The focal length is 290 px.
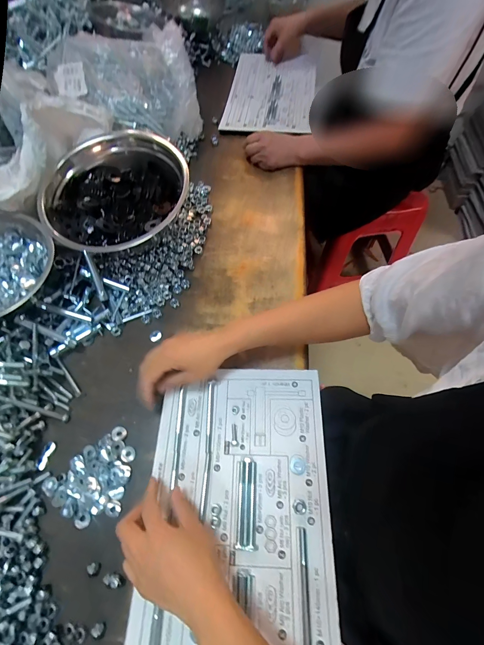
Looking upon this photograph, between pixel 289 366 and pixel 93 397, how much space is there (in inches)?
12.52

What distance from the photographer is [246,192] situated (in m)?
0.69

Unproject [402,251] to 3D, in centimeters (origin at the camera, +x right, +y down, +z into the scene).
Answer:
(63.2, -27.6, 115.8)

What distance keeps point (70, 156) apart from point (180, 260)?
23.0cm

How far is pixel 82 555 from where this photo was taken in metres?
0.36

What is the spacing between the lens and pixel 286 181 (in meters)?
0.67

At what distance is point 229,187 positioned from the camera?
69.5 cm

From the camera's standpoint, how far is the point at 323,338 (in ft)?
1.41

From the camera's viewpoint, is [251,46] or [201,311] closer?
[201,311]

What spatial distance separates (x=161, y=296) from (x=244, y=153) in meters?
0.42

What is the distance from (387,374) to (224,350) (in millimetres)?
1014

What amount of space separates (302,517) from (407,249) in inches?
43.41

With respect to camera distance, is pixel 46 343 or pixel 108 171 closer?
pixel 46 343

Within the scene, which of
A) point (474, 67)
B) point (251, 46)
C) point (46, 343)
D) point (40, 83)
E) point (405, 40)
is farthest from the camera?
point (251, 46)

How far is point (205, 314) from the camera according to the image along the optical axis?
52.4cm

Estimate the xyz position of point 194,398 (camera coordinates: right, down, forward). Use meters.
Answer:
(-0.073, 0.118, 0.448)

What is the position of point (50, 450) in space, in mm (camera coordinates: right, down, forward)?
(-282, 190, 427)

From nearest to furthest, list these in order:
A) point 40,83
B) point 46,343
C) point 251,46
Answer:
point 46,343, point 40,83, point 251,46

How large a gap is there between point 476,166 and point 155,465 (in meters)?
1.92

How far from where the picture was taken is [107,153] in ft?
1.73

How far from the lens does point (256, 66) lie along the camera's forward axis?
87.8 centimetres

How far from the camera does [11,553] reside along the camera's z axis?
14.07 inches
